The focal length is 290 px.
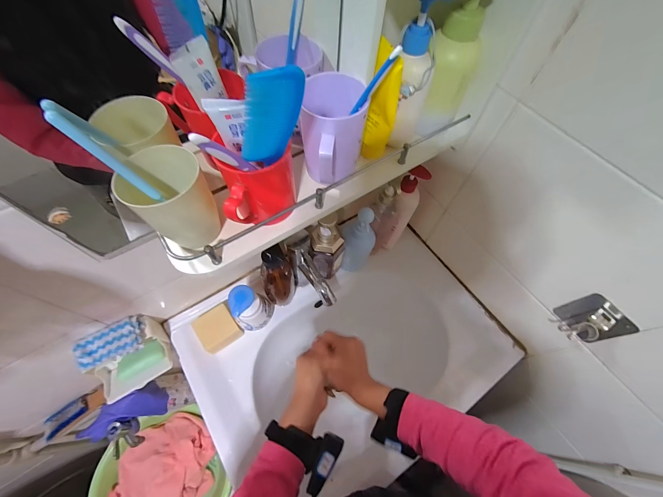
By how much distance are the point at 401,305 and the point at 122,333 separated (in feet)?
2.011

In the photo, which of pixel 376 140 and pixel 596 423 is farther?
pixel 596 423

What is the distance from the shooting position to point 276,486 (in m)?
0.343

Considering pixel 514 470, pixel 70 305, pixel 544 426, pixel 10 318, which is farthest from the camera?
pixel 544 426

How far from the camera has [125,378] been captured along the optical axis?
53.0cm

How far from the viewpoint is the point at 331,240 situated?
1.907 ft

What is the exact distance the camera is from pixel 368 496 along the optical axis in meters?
0.431

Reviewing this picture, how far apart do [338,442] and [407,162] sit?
414 mm

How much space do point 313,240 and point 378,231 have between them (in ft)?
0.547

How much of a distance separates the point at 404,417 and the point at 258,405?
31.7 centimetres

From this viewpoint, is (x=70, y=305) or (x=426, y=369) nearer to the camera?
(x=70, y=305)

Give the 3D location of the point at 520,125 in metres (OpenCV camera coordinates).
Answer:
(0.273, -0.178, 0.413)

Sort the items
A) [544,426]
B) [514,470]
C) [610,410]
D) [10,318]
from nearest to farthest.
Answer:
[514,470], [10,318], [610,410], [544,426]

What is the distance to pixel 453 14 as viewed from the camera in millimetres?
341

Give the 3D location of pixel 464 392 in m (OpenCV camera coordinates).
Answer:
(0.268, 0.291, 0.576)

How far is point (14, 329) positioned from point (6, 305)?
0.062 metres

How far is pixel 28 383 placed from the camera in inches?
22.61

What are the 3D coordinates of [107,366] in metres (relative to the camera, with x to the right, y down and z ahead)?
(-0.429, 0.226, 0.547)

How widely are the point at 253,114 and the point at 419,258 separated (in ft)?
2.025

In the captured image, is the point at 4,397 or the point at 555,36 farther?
the point at 4,397

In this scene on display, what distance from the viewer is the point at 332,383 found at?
449mm

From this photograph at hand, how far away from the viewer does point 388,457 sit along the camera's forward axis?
50.4cm

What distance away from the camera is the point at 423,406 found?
398 millimetres
